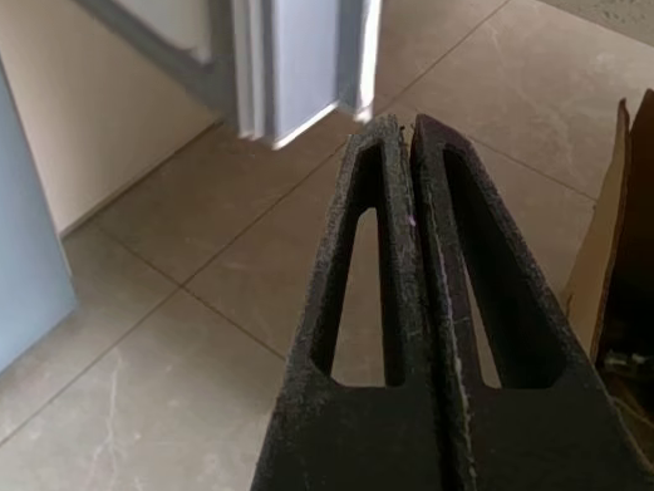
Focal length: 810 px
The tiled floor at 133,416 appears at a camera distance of 1.17 m.
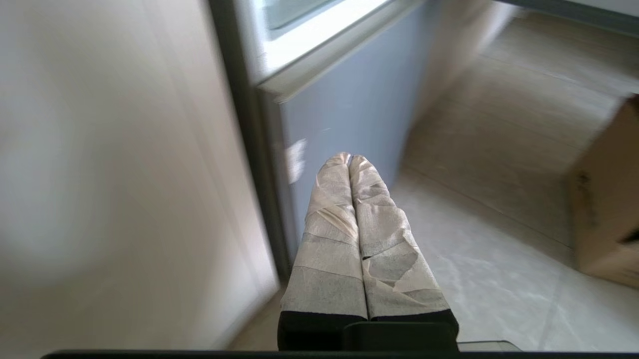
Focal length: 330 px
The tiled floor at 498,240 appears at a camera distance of 1.20 m.
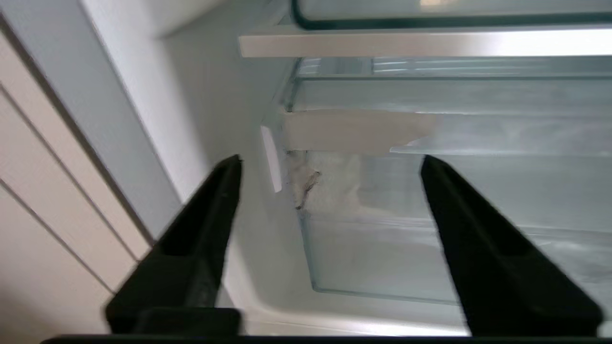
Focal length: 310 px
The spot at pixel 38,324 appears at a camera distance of 0.36 m.
